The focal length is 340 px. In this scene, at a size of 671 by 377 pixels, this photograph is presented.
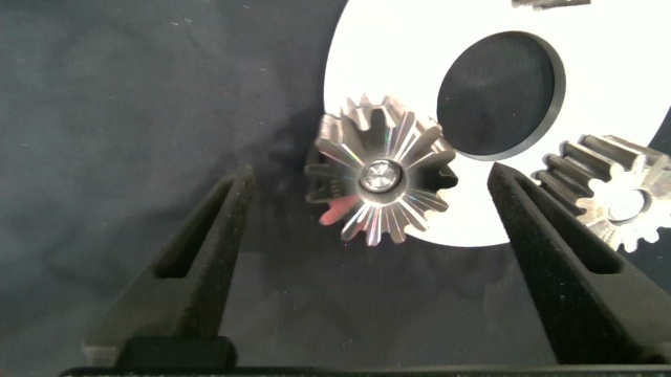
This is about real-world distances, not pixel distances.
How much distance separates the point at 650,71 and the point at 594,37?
28 millimetres

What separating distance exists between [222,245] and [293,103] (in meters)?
0.067

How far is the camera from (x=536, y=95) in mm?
136

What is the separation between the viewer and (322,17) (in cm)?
12.2

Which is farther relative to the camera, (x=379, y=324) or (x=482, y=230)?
(x=379, y=324)

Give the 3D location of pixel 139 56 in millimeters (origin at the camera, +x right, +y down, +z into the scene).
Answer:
(-76, -50, 128)

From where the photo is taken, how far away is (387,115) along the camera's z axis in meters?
0.103

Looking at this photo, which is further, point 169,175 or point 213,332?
point 169,175

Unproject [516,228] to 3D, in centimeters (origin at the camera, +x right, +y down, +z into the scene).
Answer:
(5.7, 1.3, 10.9)

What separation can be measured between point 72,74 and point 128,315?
0.363 feet

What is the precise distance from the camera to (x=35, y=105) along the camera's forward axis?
13.5 centimetres

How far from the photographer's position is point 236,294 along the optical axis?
180mm

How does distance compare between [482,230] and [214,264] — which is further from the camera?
[482,230]

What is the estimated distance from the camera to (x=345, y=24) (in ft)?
0.396

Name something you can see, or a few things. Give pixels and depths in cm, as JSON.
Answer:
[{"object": "white disc plate", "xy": [393, 63], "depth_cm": 12.7}, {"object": "larger gear", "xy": [383, 167], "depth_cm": 11.0}]

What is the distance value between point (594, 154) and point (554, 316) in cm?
7.0

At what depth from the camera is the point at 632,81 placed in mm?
131

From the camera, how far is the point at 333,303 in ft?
0.601
